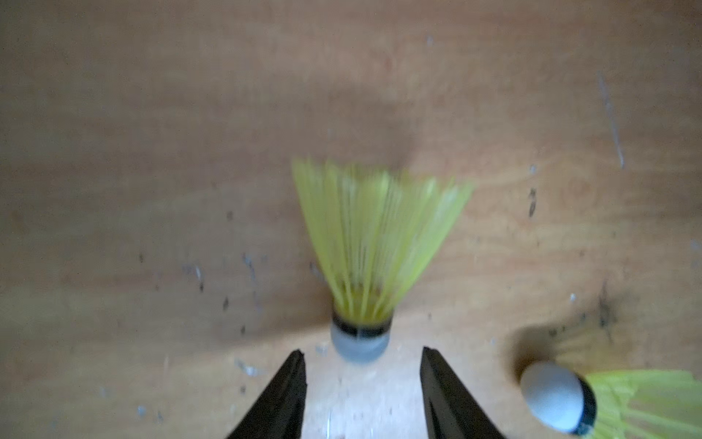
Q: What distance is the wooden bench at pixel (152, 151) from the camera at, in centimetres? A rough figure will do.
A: Approximately 11 cm.
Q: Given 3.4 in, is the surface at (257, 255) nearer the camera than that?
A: No.
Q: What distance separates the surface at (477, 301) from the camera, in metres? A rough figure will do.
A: Approximately 0.13 m.
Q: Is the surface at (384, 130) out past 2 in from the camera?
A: Yes.
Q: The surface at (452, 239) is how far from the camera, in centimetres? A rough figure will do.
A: Approximately 13 cm.
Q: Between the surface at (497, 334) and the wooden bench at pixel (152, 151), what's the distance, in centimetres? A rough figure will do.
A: Approximately 19 cm.
